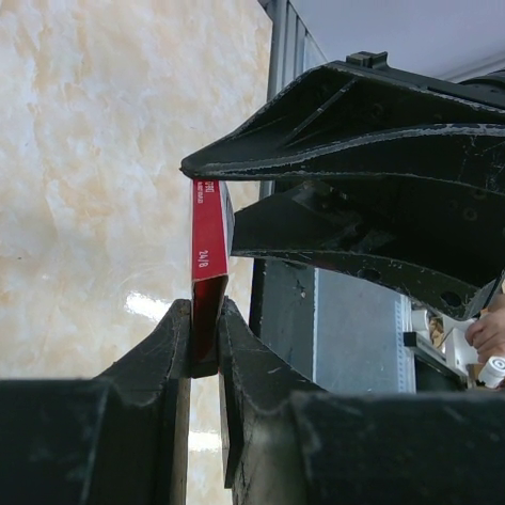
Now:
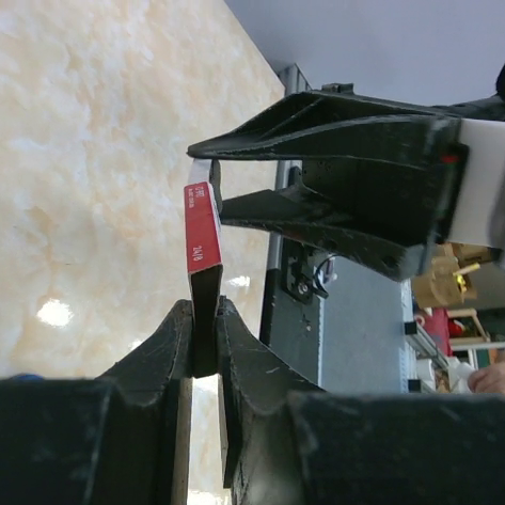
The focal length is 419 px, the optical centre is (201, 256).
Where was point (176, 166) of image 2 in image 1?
[148, 126]
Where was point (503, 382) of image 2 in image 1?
[502, 336]
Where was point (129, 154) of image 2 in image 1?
[89, 115]
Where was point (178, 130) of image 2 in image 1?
[149, 81]
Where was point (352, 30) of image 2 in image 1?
out of view
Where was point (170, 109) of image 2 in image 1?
[137, 56]
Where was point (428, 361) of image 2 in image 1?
[424, 311]
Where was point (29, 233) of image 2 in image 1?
out of view
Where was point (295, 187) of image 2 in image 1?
moved
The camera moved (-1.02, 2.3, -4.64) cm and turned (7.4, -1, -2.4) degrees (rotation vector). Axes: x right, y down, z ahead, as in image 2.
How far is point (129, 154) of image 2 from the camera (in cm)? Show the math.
In image 1: (89, 115)
Lens distortion: small
With the camera's turn undone = (89, 115) rotated by (-7.4, 1, 2.4) degrees = (105, 169)
Disparity in x = 105 - 129 = -24 px
Pixels from centre = 105 - 201 = -96 px
Depth = (focal length * move right - pixels from centre * move ahead) / disparity = (419 * (-1.02) - (-96) * (-4.64)) / (-24) = (-427.38 - 445.44) / (-24) = -872.82 / (-24) = 36.4 cm
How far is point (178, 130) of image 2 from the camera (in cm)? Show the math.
In image 1: (149, 81)
Lens distortion: small
With the camera's turn undone = (149, 81) rotated by (-7.4, 1, 2.4) degrees = (164, 140)
Disparity in x = 164 - 178 = -14 px
Pixels from centre = 164 - 201 = -37 px
Depth = (focal length * move right - pixels from centre * move ahead) / disparity = (419 * (-1.02) - (-37) * (-4.64)) / (-14) = (-427.38 - 171.68) / (-14) = -599.06 / (-14) = 42.8 cm
